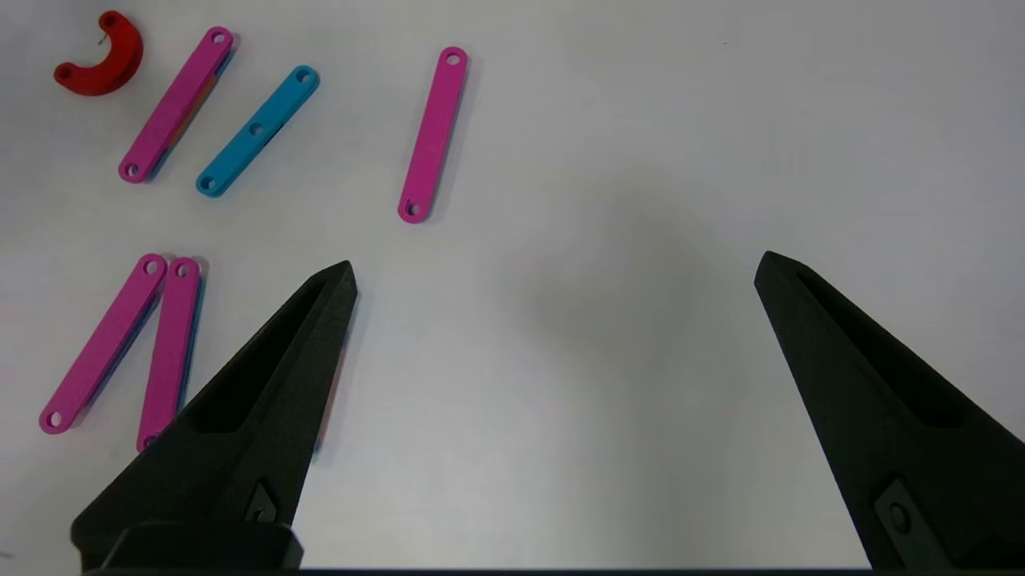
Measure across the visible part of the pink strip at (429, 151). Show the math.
True span ≈ 13.1 cm
Edges: (410, 223), (457, 47)
Span in the image = sqrt((457 - 410)^2 + (223 - 47)^2) = 182 px
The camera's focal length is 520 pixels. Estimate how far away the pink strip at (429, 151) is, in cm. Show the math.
Depth = focal length * true span / span in the image = 520 * 13.1 / 182 = 37.4 cm
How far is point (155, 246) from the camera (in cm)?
36.1
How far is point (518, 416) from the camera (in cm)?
33.0
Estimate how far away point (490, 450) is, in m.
0.33
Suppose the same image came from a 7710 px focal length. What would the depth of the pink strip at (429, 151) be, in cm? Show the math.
Depth = focal length * true span / span in the image = 7710 * 13.1 / 182 = 555.0 cm
